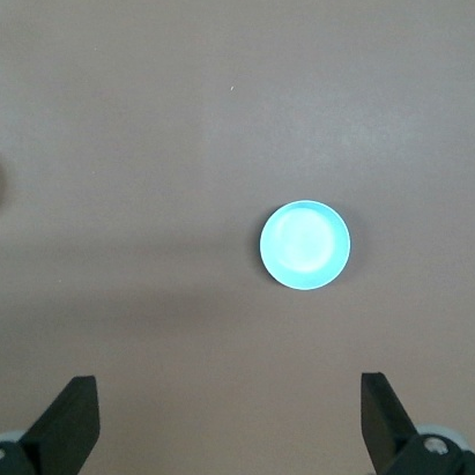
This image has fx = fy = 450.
Q1. The blue bowl — how wide is it in reality? Answer in a sentence.
A1. The width across the blue bowl works out to 0.122 m.

